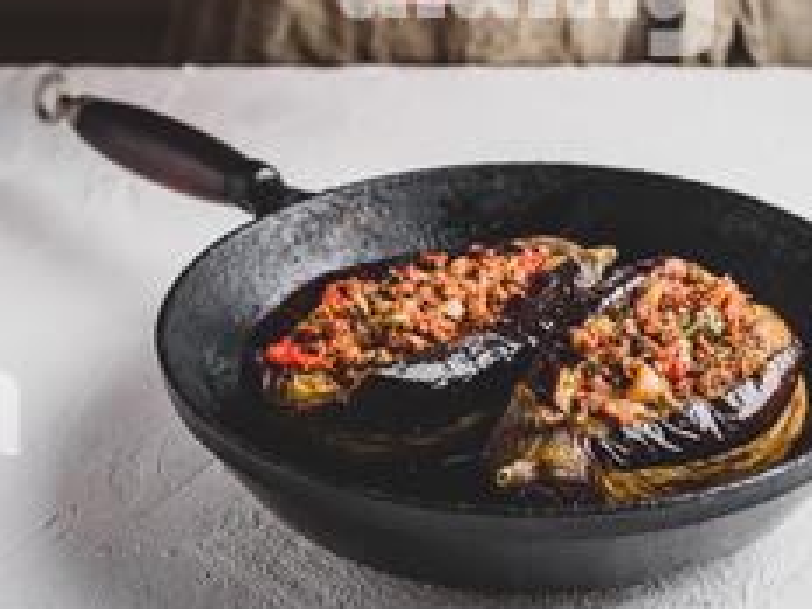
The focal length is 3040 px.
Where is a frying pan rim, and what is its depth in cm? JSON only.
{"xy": [533, 509], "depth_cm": 100.2}
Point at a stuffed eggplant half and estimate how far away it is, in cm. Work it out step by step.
Position in the image: (418, 341)
Endpoints: (264, 397), (614, 253)
Size in pixels = sqrt((614 - 264)^2 + (397 - 253)^2) = 378 px
Actual size ≈ 14.0 cm
Distance from the camera = focal length * actual size / size in pixels = 3040 * 14.0 / 378 = 112.6 cm
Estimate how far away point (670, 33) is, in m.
1.692
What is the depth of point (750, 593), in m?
1.082
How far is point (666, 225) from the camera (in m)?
1.239
